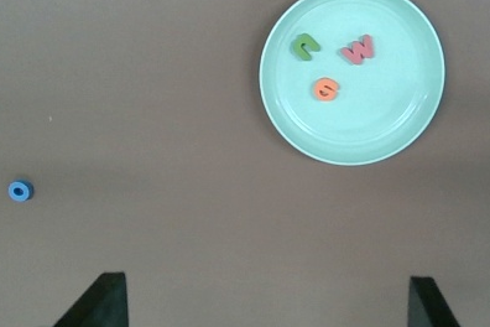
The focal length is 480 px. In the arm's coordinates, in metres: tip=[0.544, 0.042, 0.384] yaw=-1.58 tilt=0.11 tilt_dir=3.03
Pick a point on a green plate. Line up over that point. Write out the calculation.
Green plate: at (392, 117)
Where the gripper would land: (294, 89)
Offset right in the picture: about 0.111 m
Offset up in the picture: about -0.034 m
Picture right, in the arm's axes = (cos(yaw), sin(yaw)) = (cos(-1.58), sin(-1.58)) = (-0.009, -1.000)
Picture up, in the arm's axes = (-sin(yaw), cos(yaw)) = (1.000, -0.009)
Move = offset right * picture right + offset up * picture up = 0.111 * (-0.009, -1.000) + (-0.034) * (1.000, -0.009) = (-0.035, -0.111) m
Goal = tip + move = (0.544, 0.042) + (-0.035, -0.111) = (0.509, -0.069) m
Distance to move = sqrt((-0.035)^2 + (-0.111)^2) = 0.116 m
Lined up to begin with (within 0.02 m)? 0.116 >= 0.02, so no
